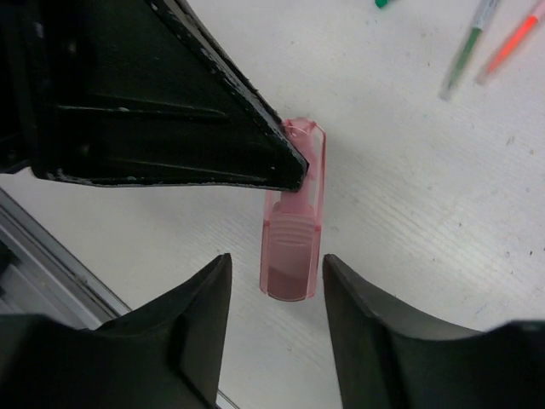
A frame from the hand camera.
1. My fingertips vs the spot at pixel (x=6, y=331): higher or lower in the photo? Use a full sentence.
In the photo, the fingertips appear higher than the spot at pixel (x=6, y=331).
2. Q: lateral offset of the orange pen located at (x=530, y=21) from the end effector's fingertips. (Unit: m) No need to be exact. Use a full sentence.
The side offset from the fingertips to the orange pen located at (x=530, y=21) works out to 0.18 m right.
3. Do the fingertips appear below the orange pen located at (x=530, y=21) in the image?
Yes.
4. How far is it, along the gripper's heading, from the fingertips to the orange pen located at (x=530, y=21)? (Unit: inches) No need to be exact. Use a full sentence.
The approach-axis offset between the TCP and the orange pen located at (x=530, y=21) is 7 in.
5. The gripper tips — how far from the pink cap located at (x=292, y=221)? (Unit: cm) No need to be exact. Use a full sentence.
The gap from the gripper tips to the pink cap located at (x=292, y=221) is around 2 cm.
